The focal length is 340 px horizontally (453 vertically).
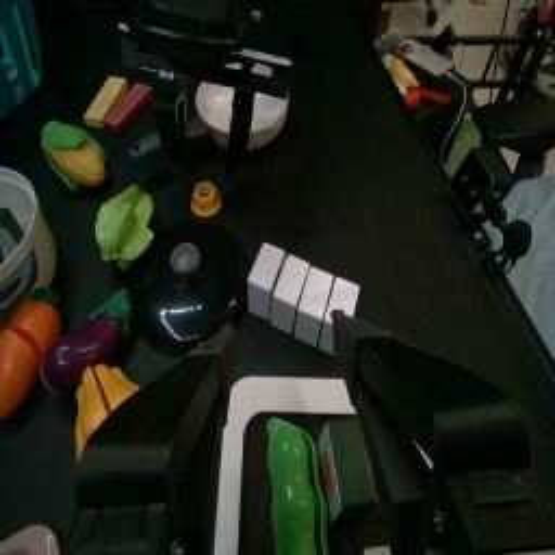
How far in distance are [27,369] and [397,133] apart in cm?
44.3

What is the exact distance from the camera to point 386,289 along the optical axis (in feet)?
1.087

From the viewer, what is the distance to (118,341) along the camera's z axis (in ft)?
0.900

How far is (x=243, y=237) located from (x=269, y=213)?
38mm

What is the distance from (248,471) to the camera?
9.48 inches

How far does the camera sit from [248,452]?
0.247 meters

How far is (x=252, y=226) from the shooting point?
0.360m

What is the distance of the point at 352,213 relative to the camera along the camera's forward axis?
0.375 m

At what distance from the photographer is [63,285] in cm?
32.4

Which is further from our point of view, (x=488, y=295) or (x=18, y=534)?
(x=488, y=295)

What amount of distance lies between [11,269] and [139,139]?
0.198 meters

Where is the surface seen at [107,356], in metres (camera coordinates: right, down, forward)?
(-0.134, 0.045, 0.264)

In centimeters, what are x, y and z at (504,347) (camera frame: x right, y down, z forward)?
(20.6, 4.7, 30.7)

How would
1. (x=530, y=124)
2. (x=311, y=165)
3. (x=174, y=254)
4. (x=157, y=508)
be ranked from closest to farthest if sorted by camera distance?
(x=157, y=508) < (x=174, y=254) < (x=311, y=165) < (x=530, y=124)

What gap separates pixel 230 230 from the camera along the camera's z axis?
35.5 centimetres

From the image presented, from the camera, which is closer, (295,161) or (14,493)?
(14,493)

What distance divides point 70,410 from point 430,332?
31.1 centimetres

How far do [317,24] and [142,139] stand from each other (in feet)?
1.155

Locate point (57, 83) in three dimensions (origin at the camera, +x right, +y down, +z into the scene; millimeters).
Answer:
(-308, -205, 468)

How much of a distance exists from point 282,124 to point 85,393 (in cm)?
32.4

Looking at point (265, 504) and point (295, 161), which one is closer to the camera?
point (265, 504)

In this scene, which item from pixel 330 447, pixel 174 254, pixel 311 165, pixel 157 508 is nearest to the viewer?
pixel 157 508

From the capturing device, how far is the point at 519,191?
0.595 meters
